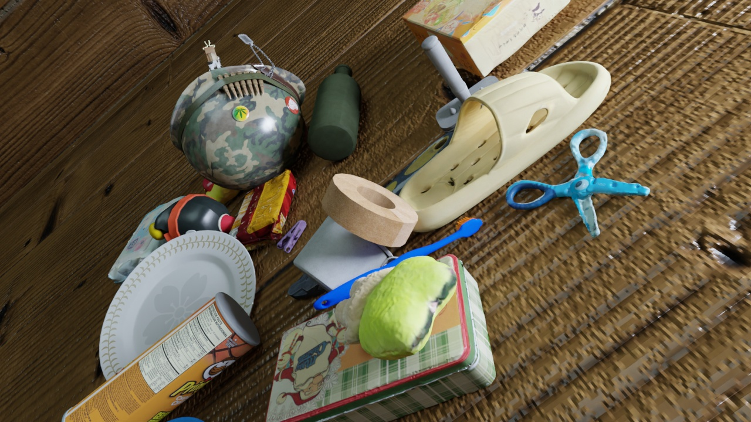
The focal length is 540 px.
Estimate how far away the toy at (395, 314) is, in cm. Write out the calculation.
Opposite edges: (428, 256), (372, 356)
Real size ≈ 9.3 cm
Size in the image = √((428 − 372)² + (356 − 256)²) = 115 px
Distance from the camera = focal length × real size / size in the image = 540 × 9.3 / 115 = 43.7 cm
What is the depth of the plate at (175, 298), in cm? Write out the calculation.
Opposite edges: (99, 335), (253, 264)
Real size ≈ 22.7 cm
Size in the image = √((253 − 99)² + (335 − 264)²) = 170 px
Distance from the camera = focal length × real size / size in the image = 540 × 22.7 / 170 = 72.1 cm
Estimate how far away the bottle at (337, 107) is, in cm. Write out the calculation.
Opposite edges: (346, 64), (327, 160)
Real size ≈ 15.2 cm
Size in the image = √((346 − 327)² + (160 − 64)²) = 98 px
Distance from the camera = focal length × real size / size in the image = 540 × 15.2 / 98 = 83.8 cm
